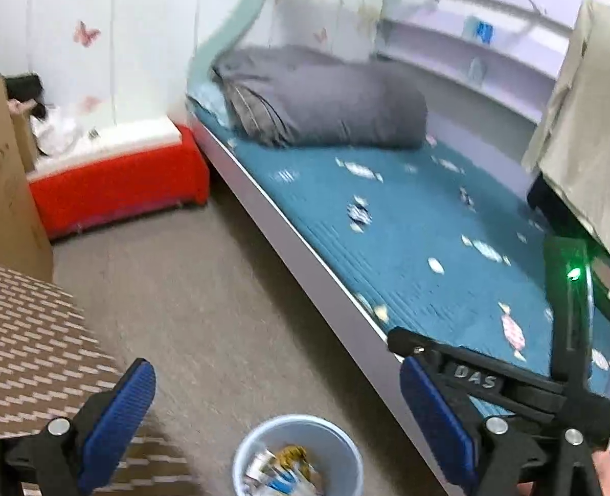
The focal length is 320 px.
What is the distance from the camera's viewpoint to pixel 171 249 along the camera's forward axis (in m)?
1.205

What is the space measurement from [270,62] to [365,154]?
0.564 metres

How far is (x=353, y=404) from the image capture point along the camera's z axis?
853mm

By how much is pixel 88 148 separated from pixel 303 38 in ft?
4.019

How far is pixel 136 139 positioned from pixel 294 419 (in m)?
1.182

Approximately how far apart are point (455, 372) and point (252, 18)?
1.660 metres

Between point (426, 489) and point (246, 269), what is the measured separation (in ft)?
3.300

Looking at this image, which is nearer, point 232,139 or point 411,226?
point 411,226

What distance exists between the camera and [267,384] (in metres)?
0.859

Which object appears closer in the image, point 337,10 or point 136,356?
point 136,356

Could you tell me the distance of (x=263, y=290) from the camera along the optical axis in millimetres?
1132

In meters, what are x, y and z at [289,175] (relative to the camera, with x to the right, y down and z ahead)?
(-0.044, -0.222, 0.941)

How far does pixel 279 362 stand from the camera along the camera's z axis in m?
0.921

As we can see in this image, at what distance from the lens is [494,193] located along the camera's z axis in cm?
120.8

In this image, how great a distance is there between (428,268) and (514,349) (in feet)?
0.939

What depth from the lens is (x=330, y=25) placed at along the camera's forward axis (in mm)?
1460

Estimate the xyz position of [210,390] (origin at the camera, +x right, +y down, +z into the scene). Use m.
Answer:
(-0.266, 0.408, 0.808)

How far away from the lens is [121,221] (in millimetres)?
1287

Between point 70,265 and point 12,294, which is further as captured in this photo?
point 70,265

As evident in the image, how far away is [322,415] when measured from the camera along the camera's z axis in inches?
31.95

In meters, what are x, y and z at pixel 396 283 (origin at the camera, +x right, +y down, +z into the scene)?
(0.197, 0.074, 0.655)

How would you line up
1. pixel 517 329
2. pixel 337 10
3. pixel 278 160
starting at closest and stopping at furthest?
pixel 517 329 < pixel 278 160 < pixel 337 10

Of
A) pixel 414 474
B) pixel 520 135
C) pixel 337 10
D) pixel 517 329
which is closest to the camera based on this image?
pixel 517 329
